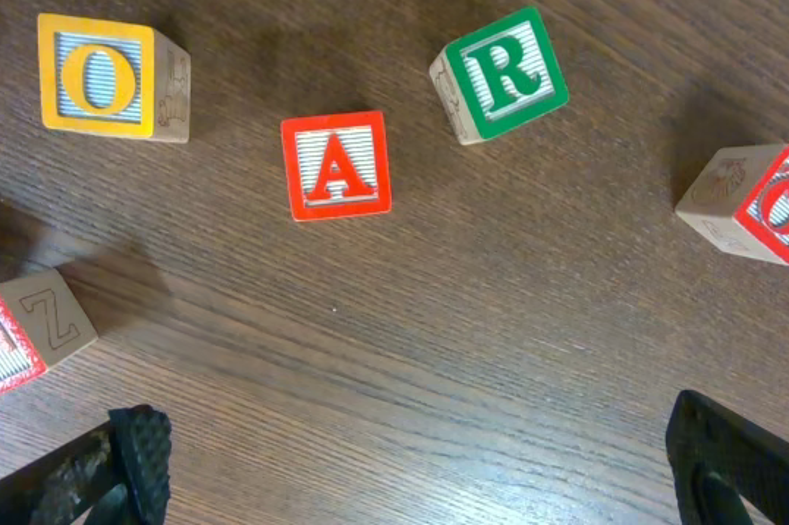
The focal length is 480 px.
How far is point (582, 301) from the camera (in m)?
0.188
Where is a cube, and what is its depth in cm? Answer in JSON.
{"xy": [496, 76], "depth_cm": 14.0}
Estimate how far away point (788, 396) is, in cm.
20.6
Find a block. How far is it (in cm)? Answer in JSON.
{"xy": [115, 71], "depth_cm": 13.0}
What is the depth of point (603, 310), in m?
0.190
